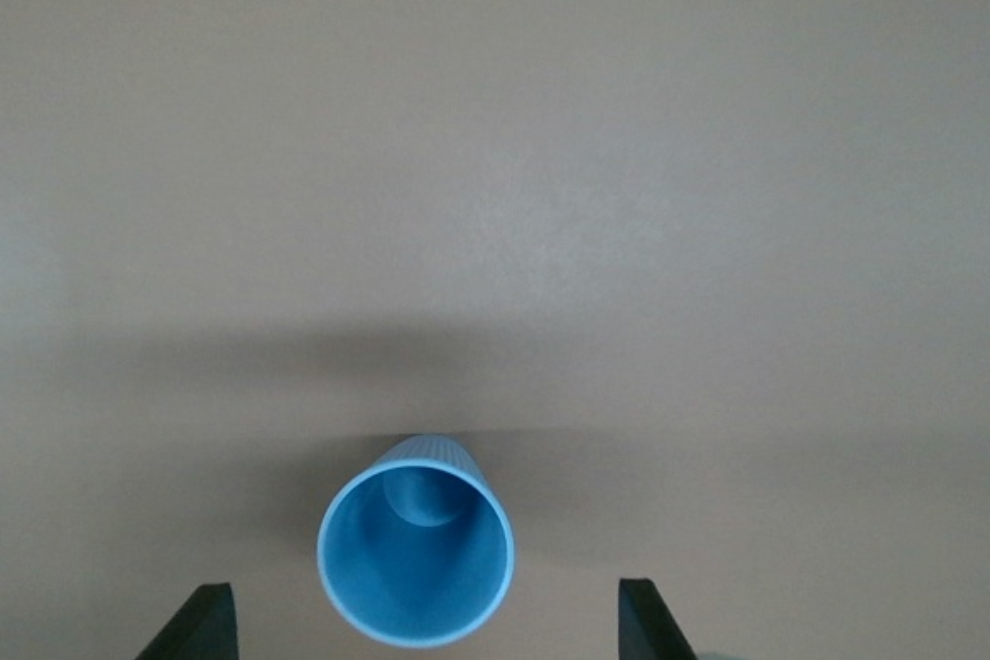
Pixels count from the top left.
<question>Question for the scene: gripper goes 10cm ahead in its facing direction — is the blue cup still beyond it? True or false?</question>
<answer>true</answer>
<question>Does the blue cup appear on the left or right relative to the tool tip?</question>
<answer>left</answer>
